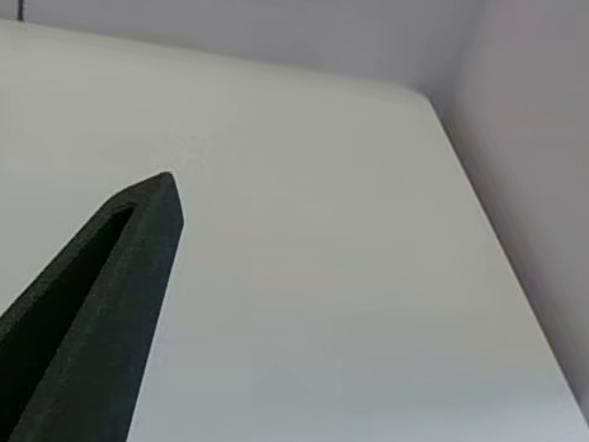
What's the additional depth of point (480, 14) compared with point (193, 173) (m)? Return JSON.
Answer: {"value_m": 0.130}
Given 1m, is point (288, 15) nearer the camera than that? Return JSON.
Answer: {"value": true}
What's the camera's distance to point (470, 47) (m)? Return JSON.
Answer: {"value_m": 0.861}
